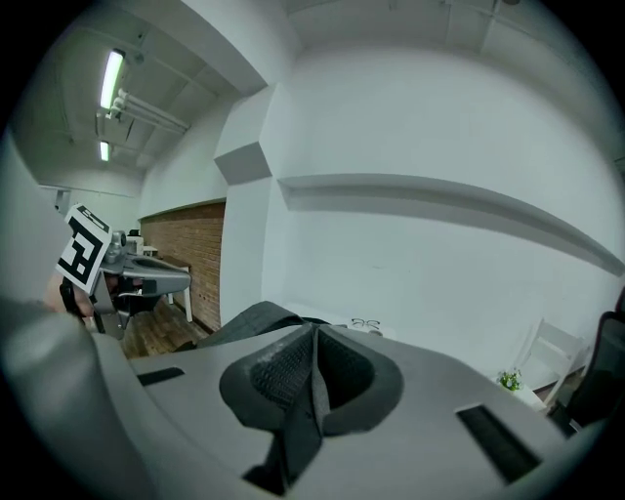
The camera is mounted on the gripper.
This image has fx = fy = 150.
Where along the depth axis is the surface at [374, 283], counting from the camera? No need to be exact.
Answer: 32 in
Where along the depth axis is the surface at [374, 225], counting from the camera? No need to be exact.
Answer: 32 in
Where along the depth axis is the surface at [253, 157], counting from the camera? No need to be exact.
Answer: 30 in
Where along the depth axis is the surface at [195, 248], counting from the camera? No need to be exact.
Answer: 63 in
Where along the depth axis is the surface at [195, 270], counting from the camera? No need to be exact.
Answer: 64 in
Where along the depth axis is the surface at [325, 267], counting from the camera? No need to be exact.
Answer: 37 in
